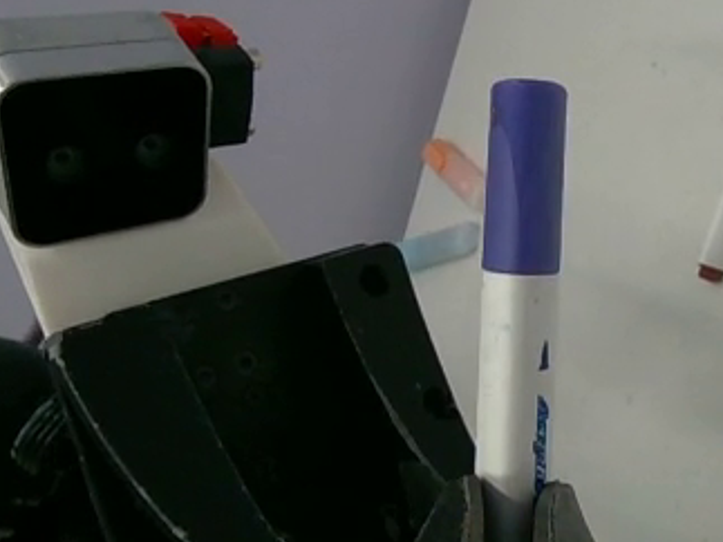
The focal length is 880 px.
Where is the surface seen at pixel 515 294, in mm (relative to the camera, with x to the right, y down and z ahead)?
(24, 4, 134)

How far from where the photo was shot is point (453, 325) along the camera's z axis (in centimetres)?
64.2

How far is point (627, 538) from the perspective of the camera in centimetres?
41.6

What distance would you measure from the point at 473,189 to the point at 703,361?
11.14 inches

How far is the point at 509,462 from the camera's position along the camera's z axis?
0.135 meters

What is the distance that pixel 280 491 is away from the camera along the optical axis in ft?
0.653

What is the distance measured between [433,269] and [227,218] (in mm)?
484

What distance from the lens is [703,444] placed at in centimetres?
38.1

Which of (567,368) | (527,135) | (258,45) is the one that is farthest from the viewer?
(258,45)

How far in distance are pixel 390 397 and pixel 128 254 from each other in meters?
0.069

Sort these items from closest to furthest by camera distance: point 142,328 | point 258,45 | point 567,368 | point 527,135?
point 527,135
point 142,328
point 567,368
point 258,45

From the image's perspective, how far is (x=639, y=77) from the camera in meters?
0.492

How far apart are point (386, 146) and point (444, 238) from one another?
0.149 meters

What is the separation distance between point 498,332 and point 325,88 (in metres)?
0.646

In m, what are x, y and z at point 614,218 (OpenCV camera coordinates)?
(0.142, -0.030, 0.486)

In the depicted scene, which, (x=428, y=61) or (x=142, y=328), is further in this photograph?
(x=428, y=61)

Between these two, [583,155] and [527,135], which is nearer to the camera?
[527,135]

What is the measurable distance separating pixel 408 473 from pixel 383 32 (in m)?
0.629

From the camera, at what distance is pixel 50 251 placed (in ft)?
0.676

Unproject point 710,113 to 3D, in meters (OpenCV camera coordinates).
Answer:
(0.175, -0.081, 0.428)

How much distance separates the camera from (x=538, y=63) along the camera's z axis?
60.7cm

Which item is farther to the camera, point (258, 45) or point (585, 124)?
point (258, 45)

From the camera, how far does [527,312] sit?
134 millimetres
